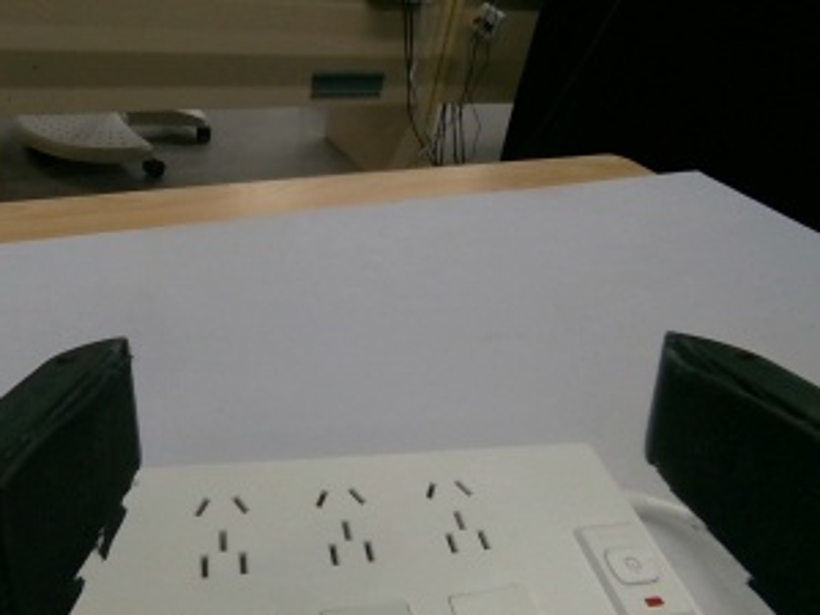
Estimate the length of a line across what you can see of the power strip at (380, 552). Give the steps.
Real size ~ 19.8 cm
Endpoints: (111, 557), (658, 548)
Size in the image = sqrt((658 - 111)**2 + (557 - 548)**2) = 547 px
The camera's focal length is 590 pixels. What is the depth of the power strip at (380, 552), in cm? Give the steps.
Depth = focal length * real size / size in the image = 590 * 19.8 / 547 = 21.4 cm
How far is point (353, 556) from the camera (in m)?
0.20
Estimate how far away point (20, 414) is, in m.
0.07
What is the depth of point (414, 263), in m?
0.41
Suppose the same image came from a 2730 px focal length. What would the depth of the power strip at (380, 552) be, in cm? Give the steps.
Depth = focal length * real size / size in the image = 2730 * 19.8 / 547 = 98.8 cm
